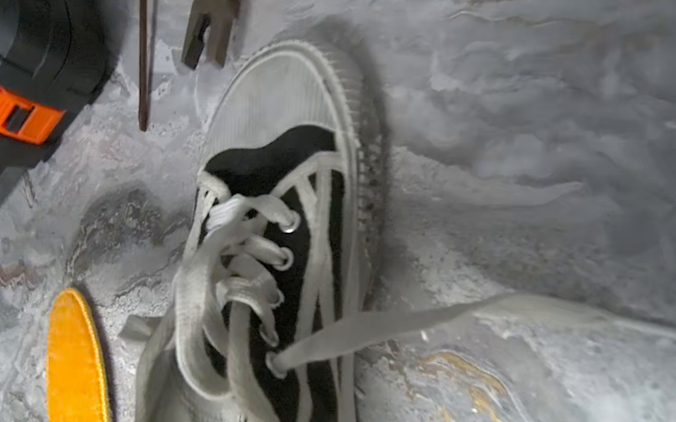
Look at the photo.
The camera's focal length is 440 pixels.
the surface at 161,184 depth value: 28.5cm
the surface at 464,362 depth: 18.0cm
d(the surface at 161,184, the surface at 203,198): 10.0cm
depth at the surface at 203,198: 20.2cm
